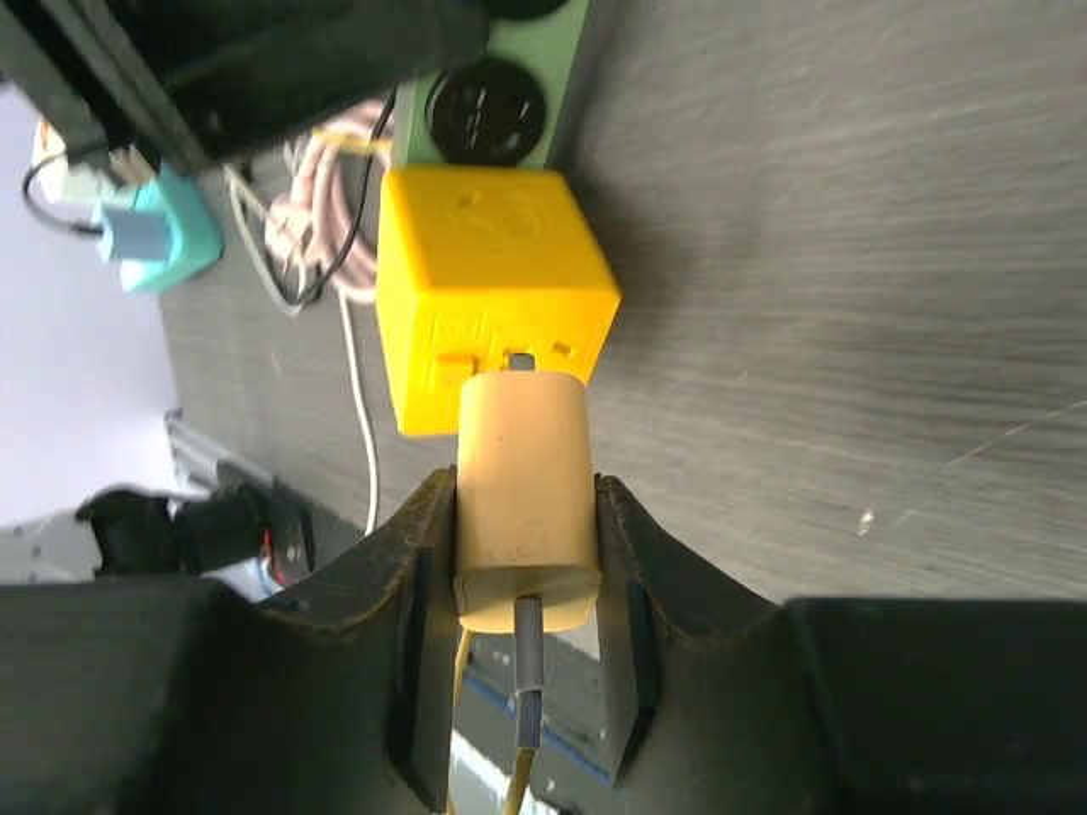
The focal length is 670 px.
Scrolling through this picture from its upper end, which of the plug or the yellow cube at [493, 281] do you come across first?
The yellow cube.

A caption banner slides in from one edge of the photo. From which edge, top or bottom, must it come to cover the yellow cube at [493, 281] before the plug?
Top.

